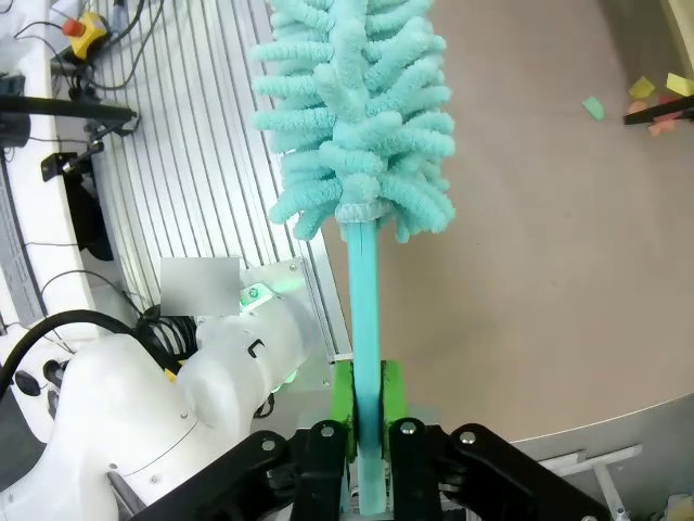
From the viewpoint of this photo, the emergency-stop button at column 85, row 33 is 56.9 centimeters away.
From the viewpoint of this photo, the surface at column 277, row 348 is 53.9 centimeters away.
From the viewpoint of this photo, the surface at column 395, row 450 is 9.5 centimeters away.
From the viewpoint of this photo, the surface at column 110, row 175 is 68.5 centimeters away.
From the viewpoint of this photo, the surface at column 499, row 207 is 42.0 centimeters away.
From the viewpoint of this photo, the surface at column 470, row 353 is 46.8 centimeters away.
